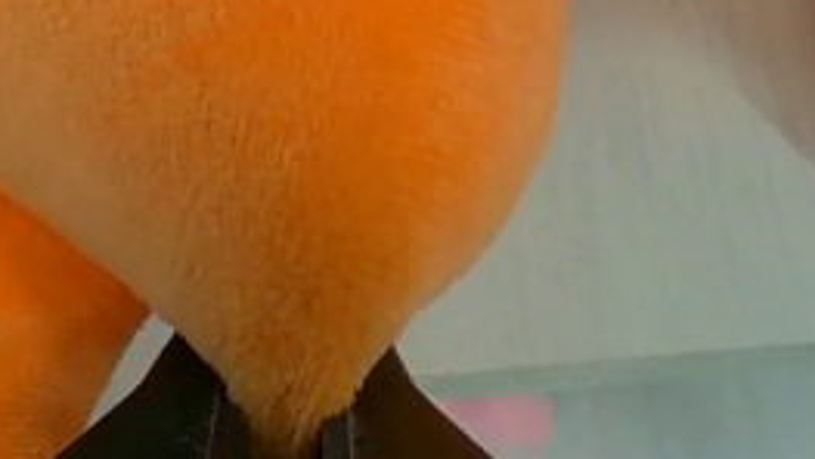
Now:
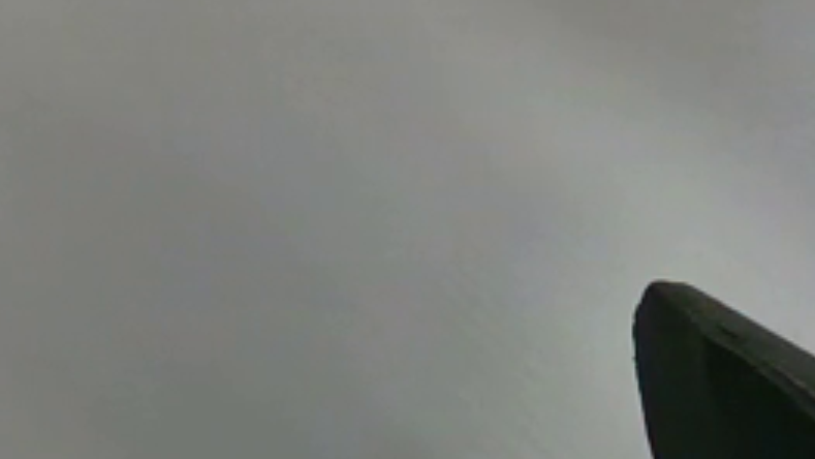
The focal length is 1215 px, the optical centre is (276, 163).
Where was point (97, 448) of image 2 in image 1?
out of view
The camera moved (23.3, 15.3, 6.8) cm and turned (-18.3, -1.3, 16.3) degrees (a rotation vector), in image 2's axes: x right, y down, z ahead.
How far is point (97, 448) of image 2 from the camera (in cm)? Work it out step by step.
Same point in image 1: out of view, so can't triangulate
Depth ≈ 44.9 cm
